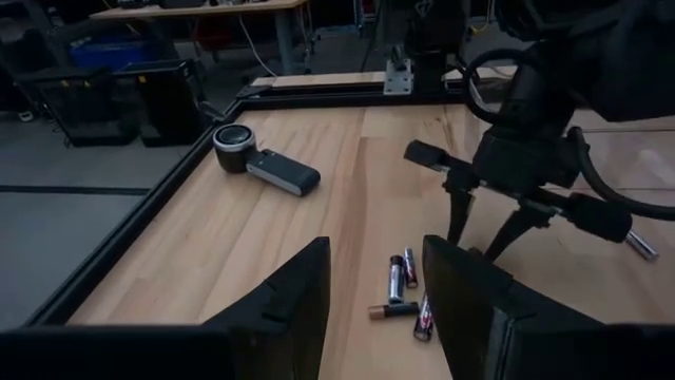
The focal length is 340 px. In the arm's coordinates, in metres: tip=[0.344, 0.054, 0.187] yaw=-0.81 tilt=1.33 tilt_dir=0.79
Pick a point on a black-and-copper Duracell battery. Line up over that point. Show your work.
Black-and-copper Duracell battery: pixel (397, 260)
Going straight down, the gripper lands: below the image
Error right in the image ≈ 0.030 m
Error up in the image ≈ 0.161 m
Image right, in the arm's axes = (cos(yaw), sin(yaw)) = (cos(-0.81), sin(-0.81)) = (0.689, -0.724)
Image up, in the arm's axes = (-sin(yaw), cos(yaw)) = (0.724, 0.689)
Move = error right × image right + error up × image up = 0.030 × (0.689, -0.724) + 0.161 × (0.724, 0.689) = (0.137, 0.089) m
Goal = tip + move = (0.344, 0.054) + (0.137, 0.089) = (0.481, 0.143) m
Length of the move = √(0.137² + 0.089²) = 0.163 m
Lined up before moving (within 0.02 m)? 0.163 ≥ 0.02, so no
